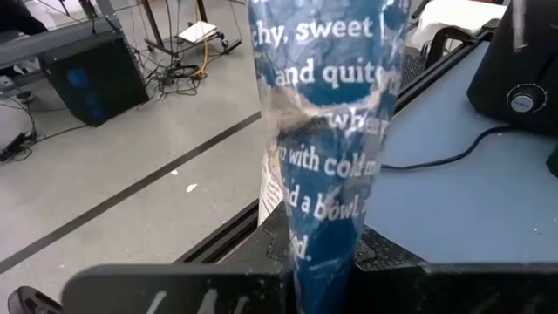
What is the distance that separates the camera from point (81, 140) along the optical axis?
5.488 ft

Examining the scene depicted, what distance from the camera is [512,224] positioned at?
0.836 ft

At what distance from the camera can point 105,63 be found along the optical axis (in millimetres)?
1743

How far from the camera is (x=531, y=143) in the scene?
31.7 centimetres

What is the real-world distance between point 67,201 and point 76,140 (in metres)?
0.474

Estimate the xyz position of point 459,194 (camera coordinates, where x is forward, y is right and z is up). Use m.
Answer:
(0.280, 0.178, -0.034)

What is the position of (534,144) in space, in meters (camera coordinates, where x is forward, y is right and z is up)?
(0.315, 0.286, 0.018)

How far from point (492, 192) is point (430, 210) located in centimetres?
7.0

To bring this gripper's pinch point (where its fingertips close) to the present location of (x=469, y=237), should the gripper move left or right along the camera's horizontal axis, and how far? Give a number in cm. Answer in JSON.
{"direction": "right", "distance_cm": 15.8}

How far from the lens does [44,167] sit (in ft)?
5.063

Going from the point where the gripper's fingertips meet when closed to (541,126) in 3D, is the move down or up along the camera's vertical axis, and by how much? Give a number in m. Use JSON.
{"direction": "up", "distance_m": 0.057}

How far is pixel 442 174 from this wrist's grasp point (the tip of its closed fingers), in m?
0.246

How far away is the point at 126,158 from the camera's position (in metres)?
1.547

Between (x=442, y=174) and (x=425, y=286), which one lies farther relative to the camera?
(x=442, y=174)

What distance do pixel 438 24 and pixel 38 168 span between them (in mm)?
1949

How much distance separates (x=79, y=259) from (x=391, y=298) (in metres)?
1.455

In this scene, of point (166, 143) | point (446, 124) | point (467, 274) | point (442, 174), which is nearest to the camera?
point (467, 274)

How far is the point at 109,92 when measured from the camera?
181.8 centimetres

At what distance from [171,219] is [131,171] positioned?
0.422 m

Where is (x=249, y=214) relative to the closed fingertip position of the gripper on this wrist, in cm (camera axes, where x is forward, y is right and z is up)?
(17.0, -4.1, -3.4)

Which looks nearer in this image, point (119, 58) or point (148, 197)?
point (148, 197)

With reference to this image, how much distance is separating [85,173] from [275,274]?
1.796 metres

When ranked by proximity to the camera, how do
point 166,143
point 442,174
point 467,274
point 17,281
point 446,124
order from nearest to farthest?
point 467,274 < point 442,174 < point 446,124 < point 17,281 < point 166,143

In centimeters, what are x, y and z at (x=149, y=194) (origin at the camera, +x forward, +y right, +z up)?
(136.8, -64.0, -16.6)

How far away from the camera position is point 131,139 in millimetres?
1649

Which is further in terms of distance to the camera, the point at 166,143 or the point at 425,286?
the point at 166,143

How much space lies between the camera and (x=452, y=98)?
37.7cm
